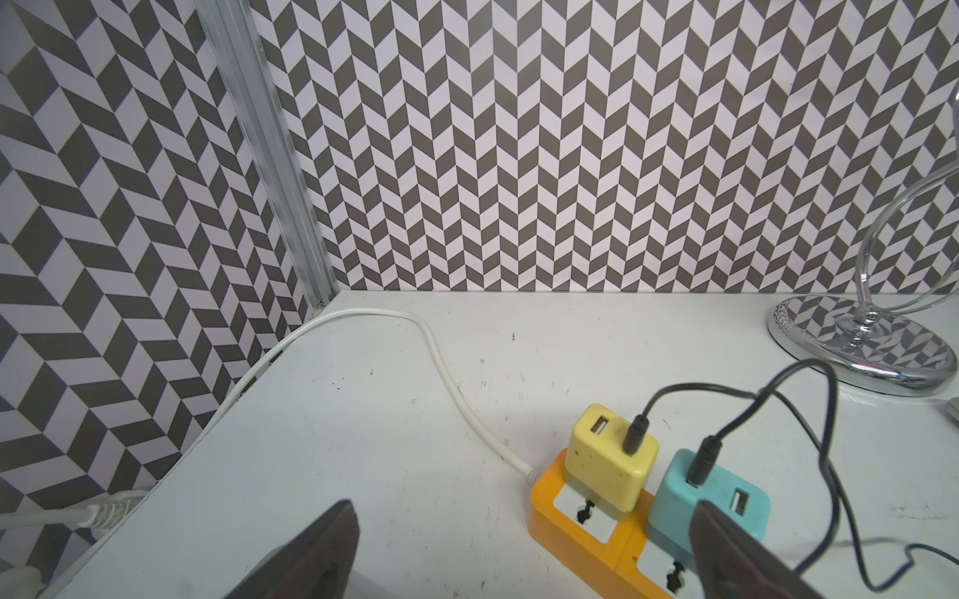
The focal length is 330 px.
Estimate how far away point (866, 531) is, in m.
0.205
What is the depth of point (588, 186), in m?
0.440
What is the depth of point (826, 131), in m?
0.395
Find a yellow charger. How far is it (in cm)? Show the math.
Pixel: (611, 462)
Edge pixels: (585, 496), (630, 425)
Span in pixels = √((630 − 585)² + (496 − 425)²) = 84 px
Physical span ≈ 4.6 cm
Distance = focal length × physical span / span in pixels = 330 × 4.6 / 84 = 18.1 cm
